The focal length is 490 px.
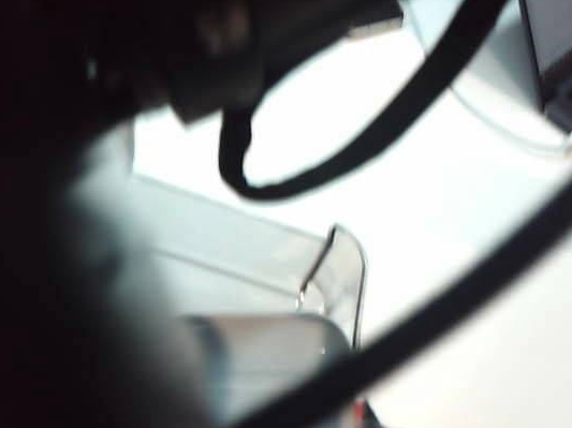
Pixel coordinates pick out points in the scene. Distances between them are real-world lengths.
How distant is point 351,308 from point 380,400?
49 mm

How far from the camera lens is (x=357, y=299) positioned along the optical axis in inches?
10.49

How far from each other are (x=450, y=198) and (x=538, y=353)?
0.109 m

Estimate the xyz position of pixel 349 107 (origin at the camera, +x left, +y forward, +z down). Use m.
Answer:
(-0.046, 0.352, -0.077)

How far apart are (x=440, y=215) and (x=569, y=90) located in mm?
192

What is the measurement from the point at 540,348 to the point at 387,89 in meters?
0.209

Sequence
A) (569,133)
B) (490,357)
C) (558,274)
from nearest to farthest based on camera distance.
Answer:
(490,357), (558,274), (569,133)

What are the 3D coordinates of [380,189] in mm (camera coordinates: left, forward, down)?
(-62, 316, -16)

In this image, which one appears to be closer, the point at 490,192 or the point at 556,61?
the point at 490,192

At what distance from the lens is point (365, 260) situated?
282mm

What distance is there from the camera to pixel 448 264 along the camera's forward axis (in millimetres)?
294

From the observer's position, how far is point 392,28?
417mm

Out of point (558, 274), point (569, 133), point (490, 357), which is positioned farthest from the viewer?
point (569, 133)

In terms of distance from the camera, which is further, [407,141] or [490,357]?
[407,141]

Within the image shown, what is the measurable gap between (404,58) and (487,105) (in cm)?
7.7

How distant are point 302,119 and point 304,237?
95mm

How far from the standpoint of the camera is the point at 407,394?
0.798 feet

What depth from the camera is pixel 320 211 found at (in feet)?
0.967

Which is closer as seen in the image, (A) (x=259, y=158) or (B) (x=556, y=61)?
(A) (x=259, y=158)

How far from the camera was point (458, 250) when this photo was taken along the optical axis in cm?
30.2

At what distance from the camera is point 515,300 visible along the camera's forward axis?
0.956 feet

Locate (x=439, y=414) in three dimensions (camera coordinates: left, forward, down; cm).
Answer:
(-7.7, 24.1, 10.1)

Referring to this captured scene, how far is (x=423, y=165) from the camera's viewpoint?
33.8 centimetres
